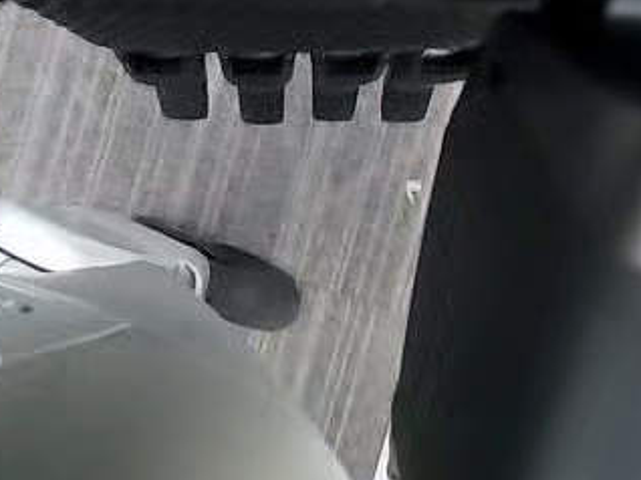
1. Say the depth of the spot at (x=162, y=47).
8.3 centimeters
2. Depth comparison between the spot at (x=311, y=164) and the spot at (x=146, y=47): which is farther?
the spot at (x=311, y=164)
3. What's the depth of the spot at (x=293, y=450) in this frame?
9.0 centimeters
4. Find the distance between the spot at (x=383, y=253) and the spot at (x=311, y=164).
12.6 centimeters
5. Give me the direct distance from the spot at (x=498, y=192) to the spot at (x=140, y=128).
60.5 centimeters
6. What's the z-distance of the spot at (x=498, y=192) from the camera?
5.7 centimeters
